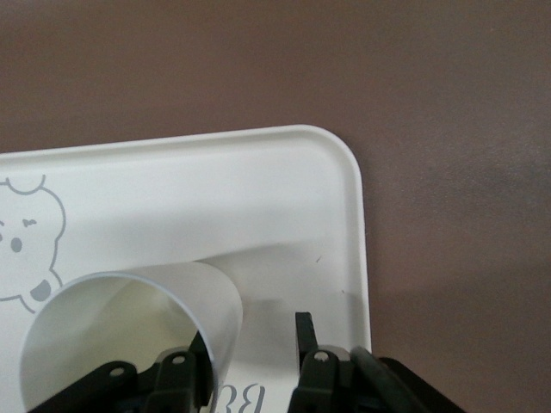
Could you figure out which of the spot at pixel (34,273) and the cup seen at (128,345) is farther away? spot at pixel (34,273)
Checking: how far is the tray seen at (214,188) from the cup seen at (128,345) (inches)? 3.7
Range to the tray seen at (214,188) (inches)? 7.8
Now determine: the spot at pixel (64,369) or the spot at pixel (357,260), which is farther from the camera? spot at pixel (357,260)
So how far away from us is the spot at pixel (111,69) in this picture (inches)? 8.2
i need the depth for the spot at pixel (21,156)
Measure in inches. 8.3
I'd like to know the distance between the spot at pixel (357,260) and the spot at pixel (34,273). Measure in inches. 8.1
